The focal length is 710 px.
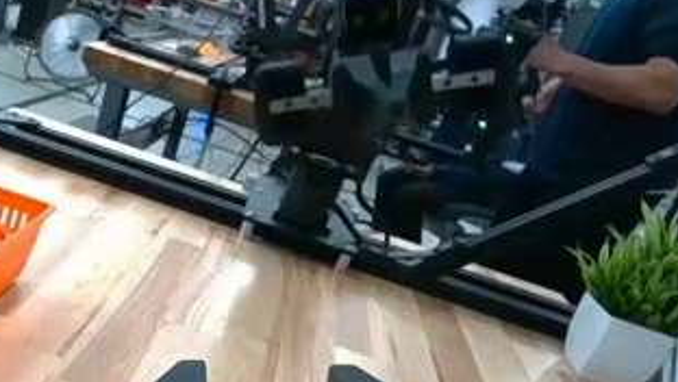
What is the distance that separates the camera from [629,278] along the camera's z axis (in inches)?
26.71

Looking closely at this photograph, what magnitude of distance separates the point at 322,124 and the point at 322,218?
0.217 metres

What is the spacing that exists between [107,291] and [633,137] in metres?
1.108

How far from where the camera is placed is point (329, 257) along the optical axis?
74.8 centimetres

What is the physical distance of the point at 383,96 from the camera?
1.700 feet

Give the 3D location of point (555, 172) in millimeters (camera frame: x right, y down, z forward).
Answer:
(394, -28, 1413)

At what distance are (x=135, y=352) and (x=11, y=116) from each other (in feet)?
1.576

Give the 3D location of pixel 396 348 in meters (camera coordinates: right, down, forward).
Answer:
(0.047, 0.134, 0.600)

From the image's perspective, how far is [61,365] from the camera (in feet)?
1.280

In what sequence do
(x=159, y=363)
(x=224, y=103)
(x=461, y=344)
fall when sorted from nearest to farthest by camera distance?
(x=159, y=363), (x=461, y=344), (x=224, y=103)

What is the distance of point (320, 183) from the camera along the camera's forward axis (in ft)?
2.491

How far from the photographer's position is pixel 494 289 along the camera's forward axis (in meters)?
0.794

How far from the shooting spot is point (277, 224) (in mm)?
742

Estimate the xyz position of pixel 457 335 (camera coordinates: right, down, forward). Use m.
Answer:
(0.109, 0.138, 0.681)

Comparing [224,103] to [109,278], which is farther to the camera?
[224,103]

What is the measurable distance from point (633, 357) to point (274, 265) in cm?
34.0

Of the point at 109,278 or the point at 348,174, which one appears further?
the point at 348,174

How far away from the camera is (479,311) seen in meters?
0.774

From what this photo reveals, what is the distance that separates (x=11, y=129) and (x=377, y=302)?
44.4 cm

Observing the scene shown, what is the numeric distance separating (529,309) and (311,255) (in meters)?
0.236

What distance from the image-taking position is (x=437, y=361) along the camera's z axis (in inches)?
23.82

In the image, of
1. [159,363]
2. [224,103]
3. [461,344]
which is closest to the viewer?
[159,363]

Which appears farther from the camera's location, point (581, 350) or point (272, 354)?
point (581, 350)
